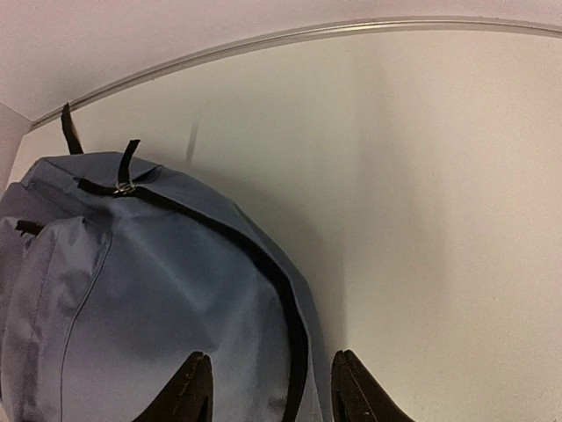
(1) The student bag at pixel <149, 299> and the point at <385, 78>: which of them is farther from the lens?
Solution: The point at <385, 78>.
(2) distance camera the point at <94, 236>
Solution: 204 mm.
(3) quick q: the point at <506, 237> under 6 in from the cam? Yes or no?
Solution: No.
